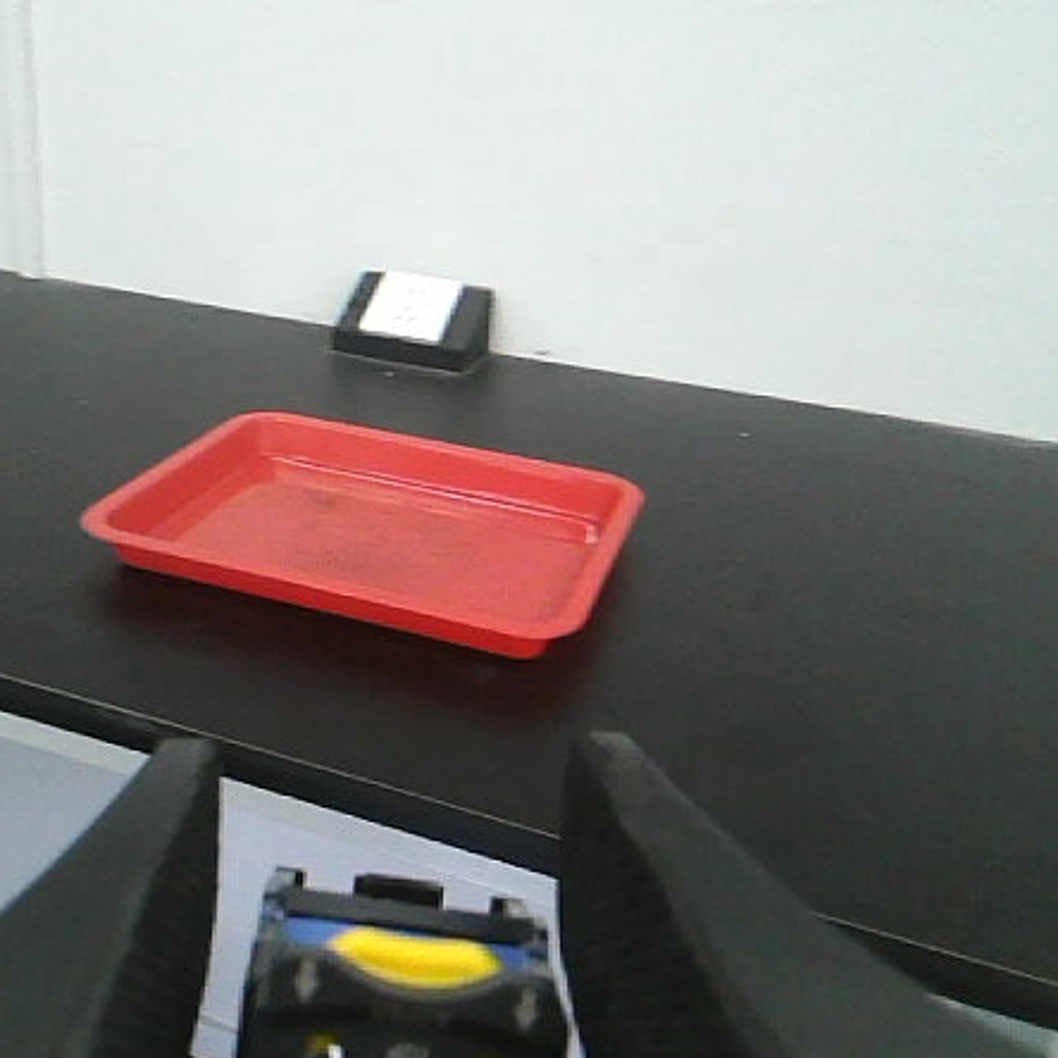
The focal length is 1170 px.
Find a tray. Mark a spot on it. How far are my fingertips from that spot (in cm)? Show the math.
Where the fingertips would meet: at (388, 824), depth: about 12.0 cm
Tray: at (372, 527), depth: about 84.6 cm
Ahead = object depth - fingertip depth = 84.6 - 12.0 = 72.6 cm
Right of the fingertips: about -1.1 cm
Down from the fingertips: about -3.3 cm
Distance = sqrt(ahead^2 + right^2 + down^2) = sqrt(72.6^2 + (-1.1)^2 + (-3.3)^2) = 72.7 cm
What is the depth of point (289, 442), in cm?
95.1
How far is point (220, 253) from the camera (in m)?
1.345
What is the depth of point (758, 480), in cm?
97.8
